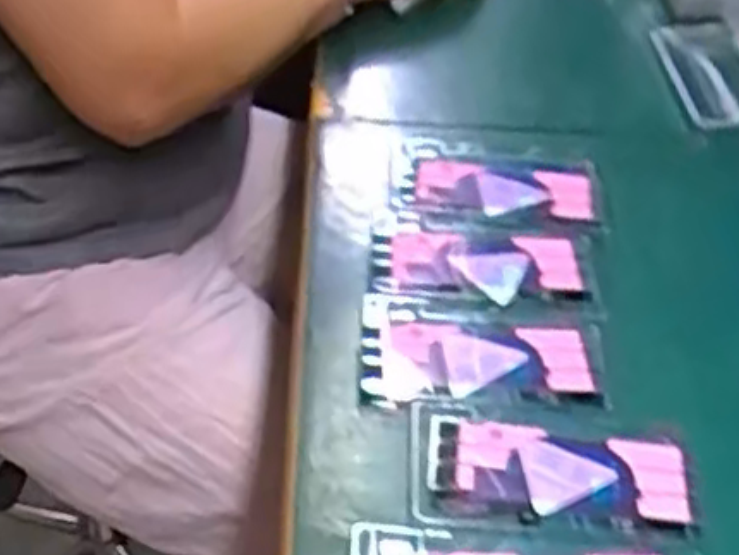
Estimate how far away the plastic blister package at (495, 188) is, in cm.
66.1
